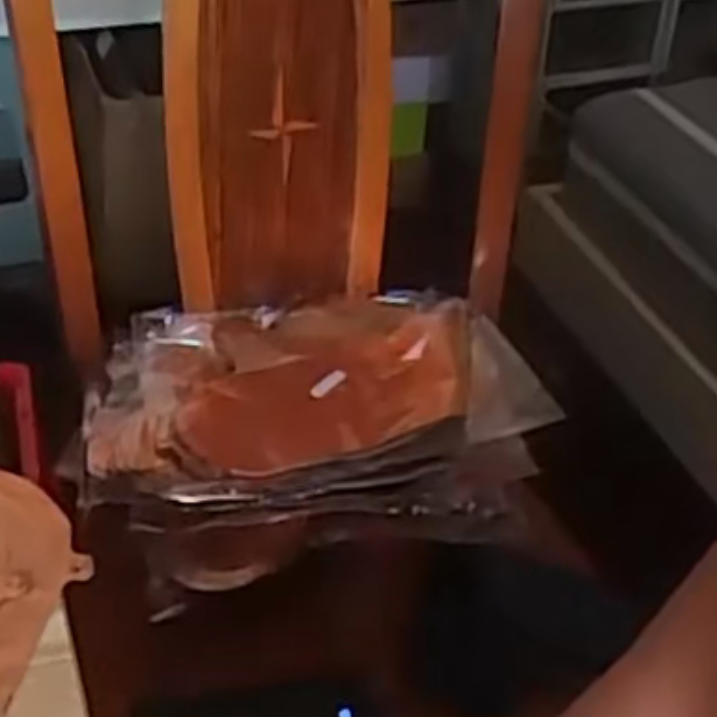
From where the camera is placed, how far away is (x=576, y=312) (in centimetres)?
190.5

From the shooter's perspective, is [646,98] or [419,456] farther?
[646,98]

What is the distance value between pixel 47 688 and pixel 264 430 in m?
0.466

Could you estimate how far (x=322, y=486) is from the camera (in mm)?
837

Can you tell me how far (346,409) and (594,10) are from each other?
1841 millimetres

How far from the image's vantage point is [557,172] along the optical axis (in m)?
2.396

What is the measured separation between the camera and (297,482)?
2.746 feet

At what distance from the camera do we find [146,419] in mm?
885

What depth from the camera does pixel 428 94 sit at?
8.326 ft

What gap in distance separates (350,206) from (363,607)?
1.213 feet

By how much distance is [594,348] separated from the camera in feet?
6.219

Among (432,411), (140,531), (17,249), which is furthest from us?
(17,249)

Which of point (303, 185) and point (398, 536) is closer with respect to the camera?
point (398, 536)

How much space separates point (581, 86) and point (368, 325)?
1668mm

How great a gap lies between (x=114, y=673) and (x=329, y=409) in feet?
0.834

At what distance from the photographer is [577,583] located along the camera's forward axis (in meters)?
0.868

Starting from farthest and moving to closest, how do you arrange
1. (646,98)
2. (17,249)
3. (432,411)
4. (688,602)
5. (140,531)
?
(17,249), (646,98), (432,411), (140,531), (688,602)

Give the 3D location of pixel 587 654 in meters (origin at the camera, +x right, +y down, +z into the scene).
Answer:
(0.168, 0.219, 0.885)

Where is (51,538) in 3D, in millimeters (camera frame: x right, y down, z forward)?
(-128, 75, 472)

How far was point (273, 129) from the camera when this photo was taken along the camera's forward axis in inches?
38.21

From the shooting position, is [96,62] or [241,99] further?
[96,62]

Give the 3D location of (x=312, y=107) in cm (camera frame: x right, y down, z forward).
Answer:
(-4.0, -21.8, 98.5)

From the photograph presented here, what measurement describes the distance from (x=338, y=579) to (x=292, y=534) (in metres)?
0.050
